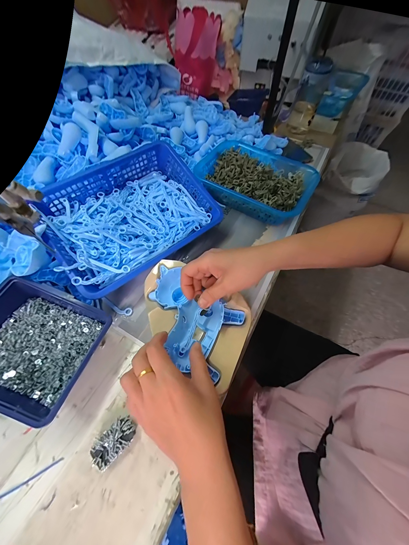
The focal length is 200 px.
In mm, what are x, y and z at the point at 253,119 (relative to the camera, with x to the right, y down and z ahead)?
(163, -513, 670)

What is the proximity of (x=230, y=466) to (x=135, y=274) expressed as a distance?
0.28m

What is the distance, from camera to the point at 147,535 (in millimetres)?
224

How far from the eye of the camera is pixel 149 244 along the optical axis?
0.37 m

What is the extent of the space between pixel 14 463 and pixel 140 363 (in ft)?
0.72

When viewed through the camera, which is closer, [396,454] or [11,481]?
[396,454]

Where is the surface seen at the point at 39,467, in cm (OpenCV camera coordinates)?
(-20.6, 24.5, 25.0)

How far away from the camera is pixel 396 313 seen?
1161 millimetres

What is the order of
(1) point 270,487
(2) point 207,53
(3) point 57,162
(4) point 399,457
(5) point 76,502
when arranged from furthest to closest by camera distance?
(2) point 207,53 → (3) point 57,162 → (1) point 270,487 → (5) point 76,502 → (4) point 399,457

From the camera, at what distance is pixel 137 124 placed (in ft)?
1.52

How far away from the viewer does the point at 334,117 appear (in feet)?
2.36

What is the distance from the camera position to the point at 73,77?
18.30 inches

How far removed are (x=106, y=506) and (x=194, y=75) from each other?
1095 mm

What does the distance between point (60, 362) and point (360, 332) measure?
51.08 inches

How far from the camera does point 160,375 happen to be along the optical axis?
0.674 ft

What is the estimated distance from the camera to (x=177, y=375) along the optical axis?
20.9 centimetres

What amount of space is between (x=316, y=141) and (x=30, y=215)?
784mm

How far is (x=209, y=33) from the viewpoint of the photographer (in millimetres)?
638

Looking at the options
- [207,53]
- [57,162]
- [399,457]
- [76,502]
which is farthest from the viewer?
[207,53]

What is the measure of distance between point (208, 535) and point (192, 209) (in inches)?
16.89

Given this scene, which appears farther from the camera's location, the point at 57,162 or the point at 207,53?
the point at 207,53

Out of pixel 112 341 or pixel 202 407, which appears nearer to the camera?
pixel 202 407

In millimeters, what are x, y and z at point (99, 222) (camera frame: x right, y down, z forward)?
(-190, -90, 361)
